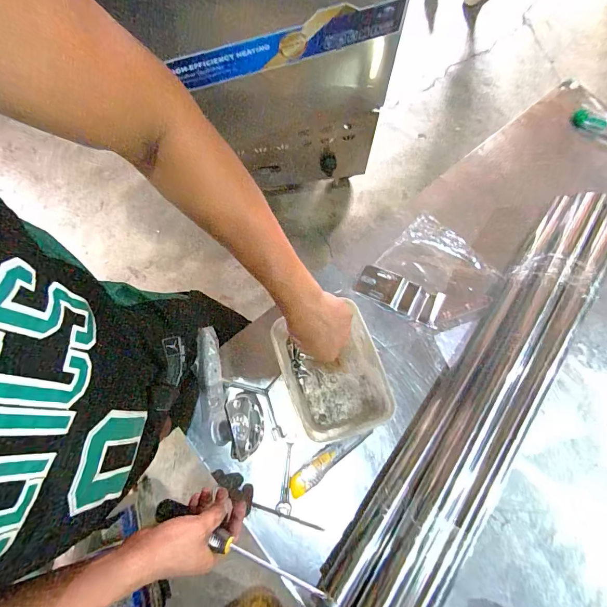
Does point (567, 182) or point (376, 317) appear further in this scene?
point (567, 182)

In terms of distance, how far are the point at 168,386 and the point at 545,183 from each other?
75.7 cm

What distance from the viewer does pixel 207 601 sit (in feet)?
3.844

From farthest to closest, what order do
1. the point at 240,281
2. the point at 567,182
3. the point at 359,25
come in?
1. the point at 240,281
2. the point at 359,25
3. the point at 567,182

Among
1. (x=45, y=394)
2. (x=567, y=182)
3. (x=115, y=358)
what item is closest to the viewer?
(x=45, y=394)

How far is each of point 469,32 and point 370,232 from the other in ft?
4.344

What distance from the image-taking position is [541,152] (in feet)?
2.317

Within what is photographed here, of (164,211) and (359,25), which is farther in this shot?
(164,211)

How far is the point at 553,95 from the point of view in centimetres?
74.4

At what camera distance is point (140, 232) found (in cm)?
143.6

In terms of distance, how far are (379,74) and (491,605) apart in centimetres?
160.3

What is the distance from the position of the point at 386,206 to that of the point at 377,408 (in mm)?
1054

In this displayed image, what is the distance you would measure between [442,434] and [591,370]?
0.286 metres

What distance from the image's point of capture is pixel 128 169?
1.499m

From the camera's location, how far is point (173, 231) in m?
1.442

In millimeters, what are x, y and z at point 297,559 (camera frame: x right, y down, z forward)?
(-10, 379, 535)

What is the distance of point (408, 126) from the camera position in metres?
1.594

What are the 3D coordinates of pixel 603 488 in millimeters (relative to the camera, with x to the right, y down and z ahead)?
(454, 280, 549)

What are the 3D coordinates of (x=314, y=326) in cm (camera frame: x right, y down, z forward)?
(1.4, 2.9, 44.9)

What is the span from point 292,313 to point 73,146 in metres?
1.539

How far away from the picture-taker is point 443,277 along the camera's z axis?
0.635m

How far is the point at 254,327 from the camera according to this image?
63.0 centimetres

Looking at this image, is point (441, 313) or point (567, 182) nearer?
point (441, 313)
